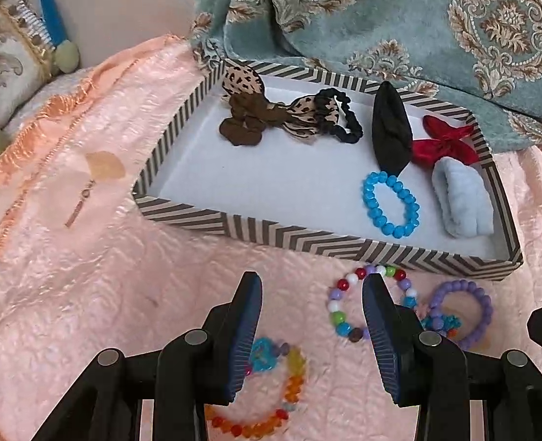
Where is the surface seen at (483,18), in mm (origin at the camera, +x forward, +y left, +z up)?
(278, -293, 291)

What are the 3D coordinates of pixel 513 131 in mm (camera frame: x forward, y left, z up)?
(324, -352, 131)

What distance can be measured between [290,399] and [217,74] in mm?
340

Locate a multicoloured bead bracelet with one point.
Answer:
(338,318)

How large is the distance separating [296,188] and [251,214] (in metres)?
0.05

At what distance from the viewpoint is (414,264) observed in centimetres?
21.2

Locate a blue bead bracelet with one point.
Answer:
(389, 199)

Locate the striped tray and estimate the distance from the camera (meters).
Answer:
[328, 240], 0.207 meters

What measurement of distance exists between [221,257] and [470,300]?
0.21 metres

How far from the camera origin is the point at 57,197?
27.1 centimetres

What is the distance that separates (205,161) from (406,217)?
19.7 centimetres

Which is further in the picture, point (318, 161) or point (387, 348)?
point (318, 161)

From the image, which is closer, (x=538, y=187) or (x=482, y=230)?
(x=482, y=230)

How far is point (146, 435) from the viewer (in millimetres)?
151

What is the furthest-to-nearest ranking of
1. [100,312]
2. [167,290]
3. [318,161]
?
[318,161] → [167,290] → [100,312]

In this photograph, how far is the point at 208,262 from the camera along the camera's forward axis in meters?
0.23

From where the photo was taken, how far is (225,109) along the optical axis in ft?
1.09

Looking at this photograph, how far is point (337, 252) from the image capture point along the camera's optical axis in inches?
8.67

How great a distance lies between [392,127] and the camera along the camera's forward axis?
26.3 cm

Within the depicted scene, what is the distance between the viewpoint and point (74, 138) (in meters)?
0.32
